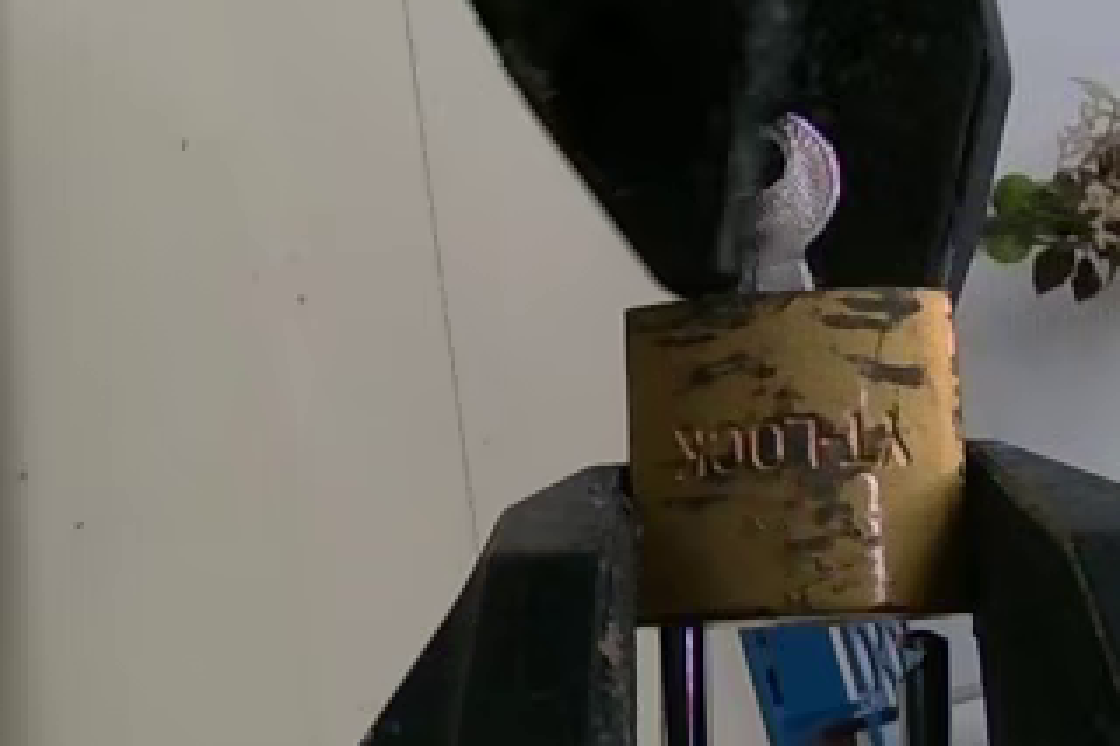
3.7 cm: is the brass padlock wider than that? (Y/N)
N
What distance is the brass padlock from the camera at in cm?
approx. 9.7 cm
